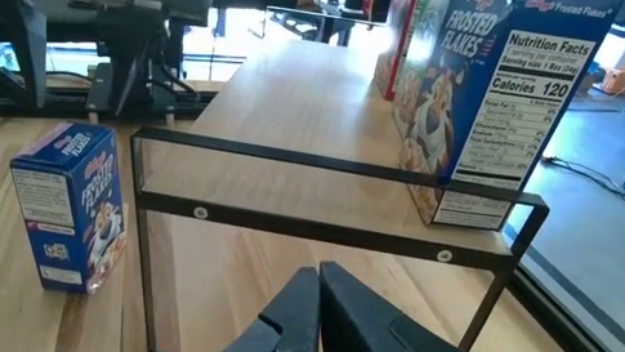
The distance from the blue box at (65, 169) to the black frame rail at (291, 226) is 0.163m.
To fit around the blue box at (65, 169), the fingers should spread 0.078m.
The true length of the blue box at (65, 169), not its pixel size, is 0.130m.
